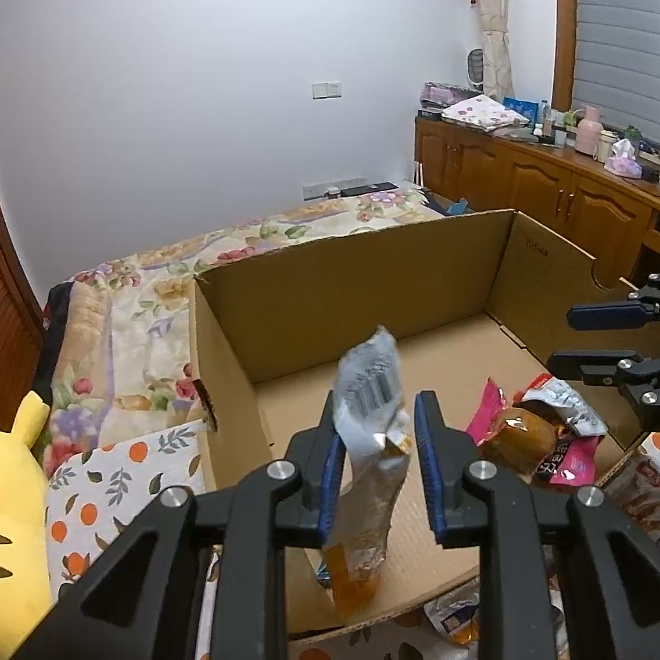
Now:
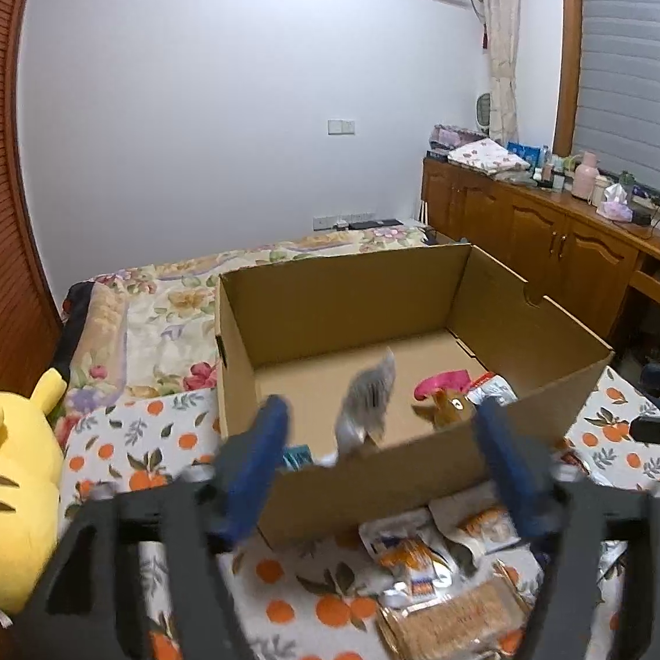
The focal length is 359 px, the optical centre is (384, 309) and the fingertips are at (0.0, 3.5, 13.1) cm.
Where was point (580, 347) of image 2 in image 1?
out of view
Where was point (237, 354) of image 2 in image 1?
[227, 375]
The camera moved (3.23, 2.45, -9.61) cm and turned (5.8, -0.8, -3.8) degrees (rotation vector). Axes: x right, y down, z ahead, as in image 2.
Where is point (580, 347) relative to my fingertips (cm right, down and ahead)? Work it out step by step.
Match in image 1: out of view, so can't triangulate
Depth ≈ 29.9 cm
Right of the camera ≈ 18.4 cm
Down from the camera ≈ 3.6 cm
Offset = (right, down, depth) - fingertips = (18.4, 3.6, 29.9) - (0.0, 3.5, 13.1) = (18.4, 0.1, 16.8) cm
Would closing now pinch that exact spot? no
